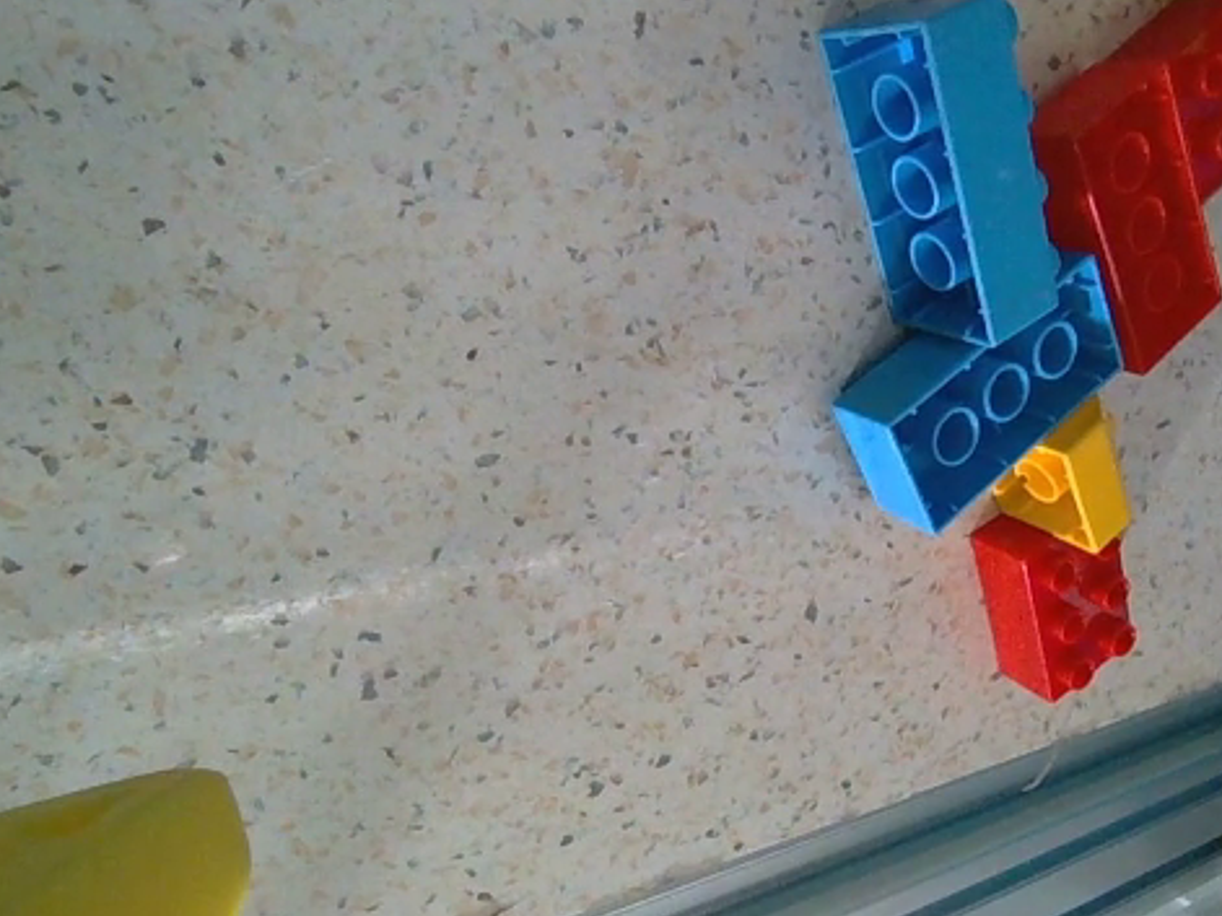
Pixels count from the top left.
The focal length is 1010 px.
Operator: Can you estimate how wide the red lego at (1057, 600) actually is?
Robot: Close to 3.6 cm.
